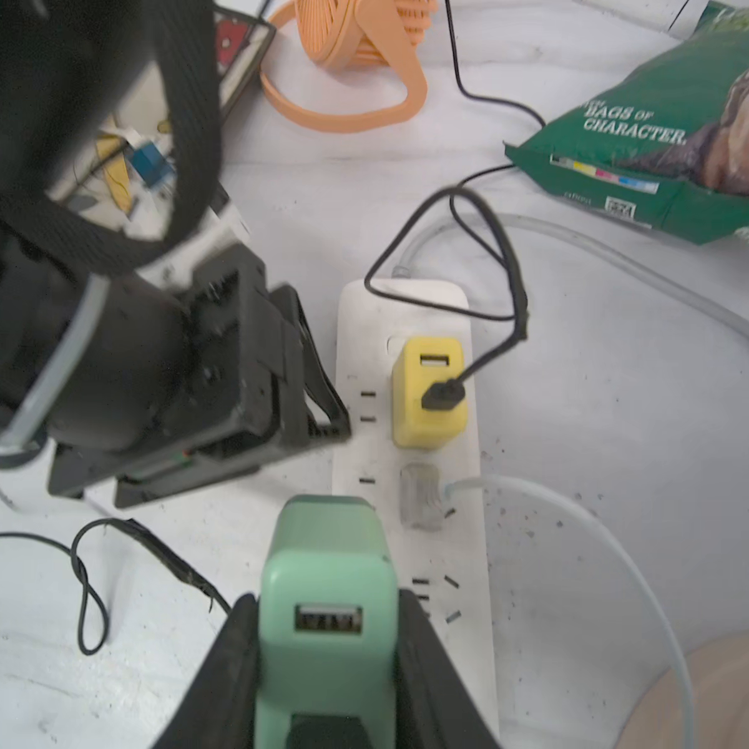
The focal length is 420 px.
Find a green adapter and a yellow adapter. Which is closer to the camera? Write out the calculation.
Green adapter: pixel (327, 594), depth ≈ 7.7 cm
Yellow adapter: pixel (431, 357), depth ≈ 18.7 cm
Depths: 7.7 < 18.7
Answer: green adapter
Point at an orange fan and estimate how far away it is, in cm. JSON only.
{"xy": [352, 32], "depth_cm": 26.4}
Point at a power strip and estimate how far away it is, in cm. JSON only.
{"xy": [439, 560], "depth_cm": 21.4}
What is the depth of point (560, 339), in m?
0.261
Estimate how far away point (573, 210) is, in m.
0.291
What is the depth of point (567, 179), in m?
0.246
